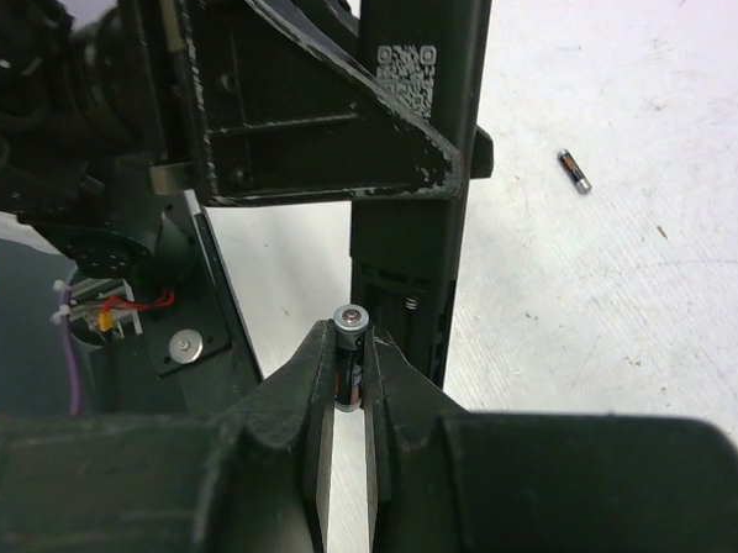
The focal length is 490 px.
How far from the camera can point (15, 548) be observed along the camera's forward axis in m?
0.028

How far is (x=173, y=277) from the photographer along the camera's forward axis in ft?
1.341

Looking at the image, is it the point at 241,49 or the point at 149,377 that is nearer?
the point at 241,49

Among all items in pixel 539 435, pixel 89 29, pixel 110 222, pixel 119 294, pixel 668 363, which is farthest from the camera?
pixel 119 294

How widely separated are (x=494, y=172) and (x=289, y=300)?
0.701 feet

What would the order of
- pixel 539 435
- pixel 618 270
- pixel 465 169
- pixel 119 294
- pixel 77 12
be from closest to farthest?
pixel 539 435, pixel 465 169, pixel 618 270, pixel 119 294, pixel 77 12

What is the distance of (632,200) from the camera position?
0.410 metres

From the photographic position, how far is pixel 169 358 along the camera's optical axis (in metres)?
0.402

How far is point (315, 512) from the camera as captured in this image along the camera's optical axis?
0.218 feet

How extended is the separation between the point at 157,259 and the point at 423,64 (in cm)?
31.0

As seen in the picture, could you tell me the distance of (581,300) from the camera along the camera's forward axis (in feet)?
1.263

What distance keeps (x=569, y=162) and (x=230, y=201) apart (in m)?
0.351

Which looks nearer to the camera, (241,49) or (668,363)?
(241,49)

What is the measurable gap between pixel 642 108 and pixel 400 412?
0.468 meters

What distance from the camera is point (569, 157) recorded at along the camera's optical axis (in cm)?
42.5

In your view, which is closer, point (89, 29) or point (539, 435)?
point (539, 435)

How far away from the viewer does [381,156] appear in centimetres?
14.1

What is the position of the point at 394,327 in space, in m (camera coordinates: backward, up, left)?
(-0.169, -0.018, -0.009)

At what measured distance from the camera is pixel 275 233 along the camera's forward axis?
1.445ft

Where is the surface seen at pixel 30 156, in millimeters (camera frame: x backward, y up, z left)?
(-223, 57, 160)

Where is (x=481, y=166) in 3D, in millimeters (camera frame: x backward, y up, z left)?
(-148, 34, -34)

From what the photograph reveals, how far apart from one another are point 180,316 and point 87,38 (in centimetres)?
26.5

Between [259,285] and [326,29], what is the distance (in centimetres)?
29.1
